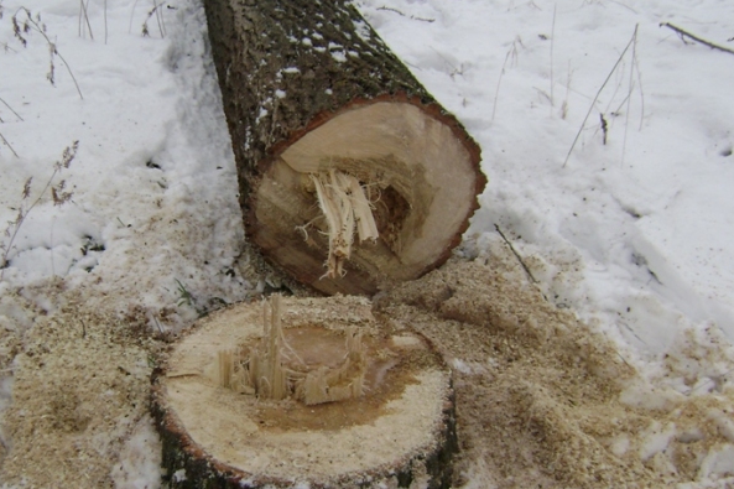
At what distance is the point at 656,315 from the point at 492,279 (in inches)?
21.6

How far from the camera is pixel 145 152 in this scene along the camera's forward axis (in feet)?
9.20

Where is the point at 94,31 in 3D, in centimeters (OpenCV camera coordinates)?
(-143, -112, 357)

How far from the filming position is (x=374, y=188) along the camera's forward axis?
2.35 m

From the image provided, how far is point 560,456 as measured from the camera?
6.10ft

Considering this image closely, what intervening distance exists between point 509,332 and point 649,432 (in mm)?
538

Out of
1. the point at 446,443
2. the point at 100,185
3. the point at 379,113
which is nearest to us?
the point at 446,443

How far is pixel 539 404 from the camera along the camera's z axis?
1.99 m

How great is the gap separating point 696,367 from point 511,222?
0.85 metres

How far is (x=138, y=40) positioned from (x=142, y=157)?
1.05 meters

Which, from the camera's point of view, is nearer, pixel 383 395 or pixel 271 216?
pixel 383 395

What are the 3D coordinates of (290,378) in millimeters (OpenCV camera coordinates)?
(-198, 344, 1776)

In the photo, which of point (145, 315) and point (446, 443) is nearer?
point (446, 443)

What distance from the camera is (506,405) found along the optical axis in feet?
6.69

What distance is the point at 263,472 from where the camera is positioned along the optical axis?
4.91 ft

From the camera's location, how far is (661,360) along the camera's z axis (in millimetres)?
2195

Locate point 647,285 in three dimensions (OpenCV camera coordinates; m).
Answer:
(0.98, 0.14, 2.44)

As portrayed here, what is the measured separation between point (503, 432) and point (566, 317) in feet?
1.79

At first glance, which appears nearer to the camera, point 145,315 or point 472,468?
point 472,468

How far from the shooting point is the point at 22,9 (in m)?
3.65

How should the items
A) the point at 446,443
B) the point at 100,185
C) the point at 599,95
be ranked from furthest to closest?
the point at 599,95
the point at 100,185
the point at 446,443

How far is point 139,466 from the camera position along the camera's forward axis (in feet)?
5.68

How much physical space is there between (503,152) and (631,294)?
0.87m
